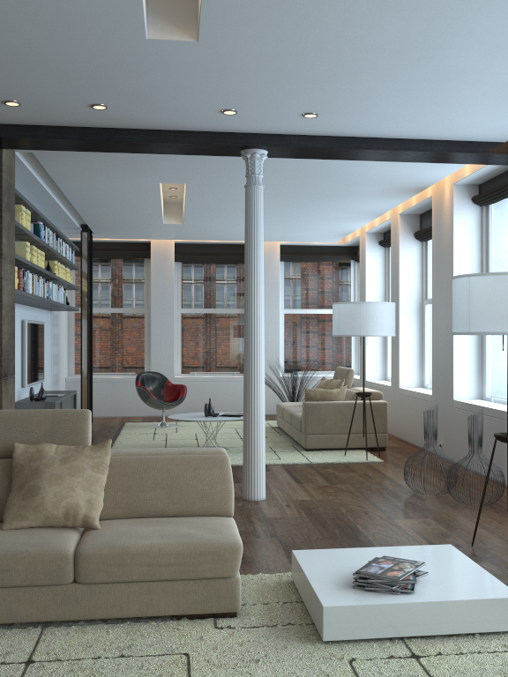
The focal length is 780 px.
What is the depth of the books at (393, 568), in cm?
367.4
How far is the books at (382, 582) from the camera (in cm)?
368.6
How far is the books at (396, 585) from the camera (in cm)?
367.4
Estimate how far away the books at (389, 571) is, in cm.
367.4
